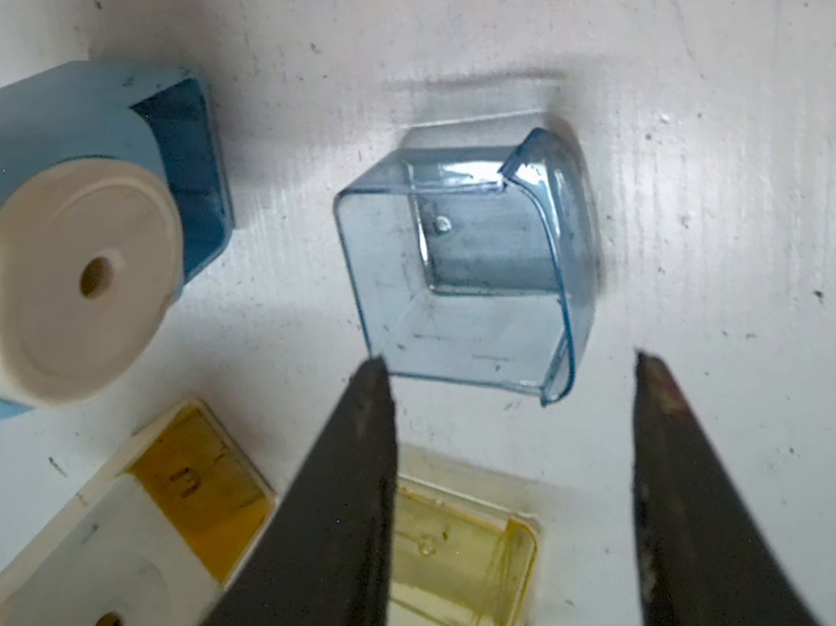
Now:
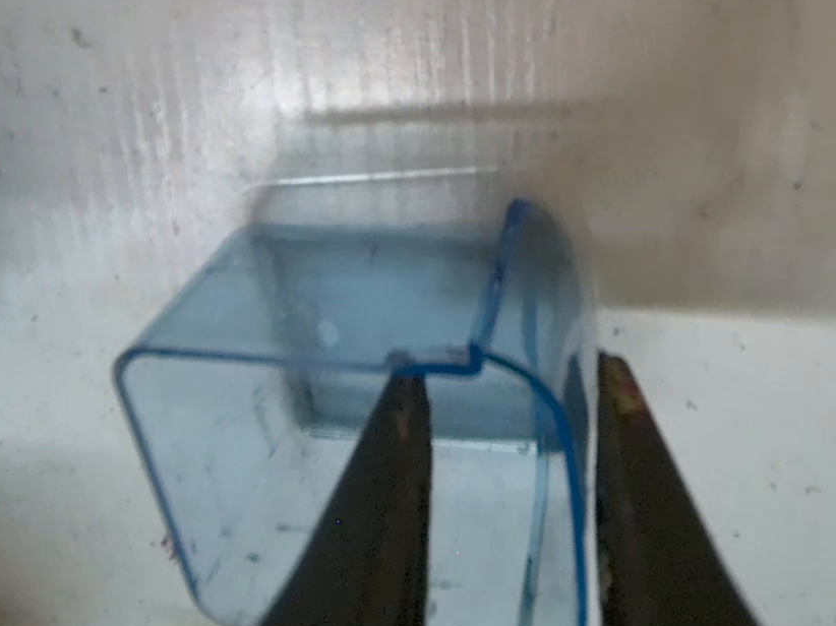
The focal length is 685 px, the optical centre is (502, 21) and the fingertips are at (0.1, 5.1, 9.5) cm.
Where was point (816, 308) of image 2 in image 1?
[727, 198]
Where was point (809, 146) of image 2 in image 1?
[702, 90]
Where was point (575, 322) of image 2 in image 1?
[576, 204]
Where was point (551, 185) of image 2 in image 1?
[557, 120]
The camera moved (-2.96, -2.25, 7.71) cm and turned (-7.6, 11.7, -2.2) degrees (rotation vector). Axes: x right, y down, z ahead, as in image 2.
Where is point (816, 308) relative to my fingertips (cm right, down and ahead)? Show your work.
Same point in image 1: (727, 198)
Lens distortion: small
Without the rotation = (727, 198) rotated by (7.6, -11.7, 2.2) degrees = (571, 103)
Shift in x = 571 - 816 = -245 px
Pixels from centre = 571 - 502 = 69 px
Depth = (focal length * move right - pixels from centre * move ahead) / shift = (685 * (-2.96) - 69 * 7.71) / (-245) = (-2027.6 - 531.99) / (-245) = -2559.59 / (-245) = 10.4 cm
Right of the camera: about 4.8 cm
Down from the camera: about 4.1 cm
Offset = (right, down, depth) - fingertips = (4.8, 4.1, 10.4) - (0.1, 5.1, 9.5) = (4.7, -1.0, 0.9) cm
Is that point where the fingertips would close? maybe
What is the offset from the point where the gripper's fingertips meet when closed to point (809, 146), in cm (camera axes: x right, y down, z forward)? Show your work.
Same point in image 1: (702, 90)
Lens distortion: small
Without the rotation = (702, 90) rotated by (7.6, -11.7, 2.2) degrees = (555, 2)
Shift in x = 555 - 809 = -254 px
Pixels from centre = 555 - 502 = 53 px
Depth = (focal length * move right - pixels from centre * move ahead) / shift = (685 * (-2.96) - 53 * 7.71) / (-254) = (-2027.6 - 408.63) / (-254) = -2436.23 / (-254) = 9.6 cm
Right of the camera = (x - centre x) * depth / focal length = (809 - 502) * 9.6 / 685 = 4.3 cm
Down from the camera = (y - centre y) * depth / focal length = (146 - 21) * 9.6 / 685 = 1.8 cm
Offset = (right, down, depth) - fingertips = (4.3, 1.8, 9.6) - (0.1, 5.1, 9.5) = (4.2, -3.3, 0.1) cm
Is that point where the fingertips would close? no
